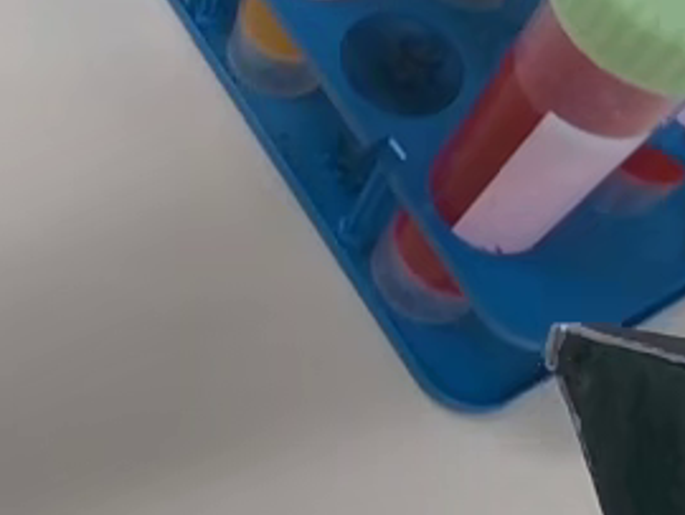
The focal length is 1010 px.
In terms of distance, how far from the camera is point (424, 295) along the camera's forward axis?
9.53 inches

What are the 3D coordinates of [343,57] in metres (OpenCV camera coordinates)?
(0.000, -0.045, 0.226)

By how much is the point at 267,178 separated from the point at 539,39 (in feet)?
0.32

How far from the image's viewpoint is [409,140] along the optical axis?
22.0cm

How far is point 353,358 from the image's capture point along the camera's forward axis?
24.5 cm

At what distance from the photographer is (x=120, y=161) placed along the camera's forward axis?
249mm

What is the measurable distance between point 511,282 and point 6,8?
14.9 cm

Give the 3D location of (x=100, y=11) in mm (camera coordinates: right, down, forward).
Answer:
(-66, -67, 266)

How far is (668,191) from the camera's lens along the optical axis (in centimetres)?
23.7

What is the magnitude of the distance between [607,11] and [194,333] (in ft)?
0.40

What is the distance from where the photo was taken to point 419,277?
0.784 ft

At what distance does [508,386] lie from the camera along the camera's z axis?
0.822ft

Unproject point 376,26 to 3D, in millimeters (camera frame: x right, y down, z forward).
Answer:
(7, -53, 232)

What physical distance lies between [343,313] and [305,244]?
0.065 ft

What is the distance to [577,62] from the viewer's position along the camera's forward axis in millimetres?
172

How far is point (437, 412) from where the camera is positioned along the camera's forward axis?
0.24 metres

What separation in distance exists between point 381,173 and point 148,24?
3.47 inches

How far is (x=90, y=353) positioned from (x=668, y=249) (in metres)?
0.13
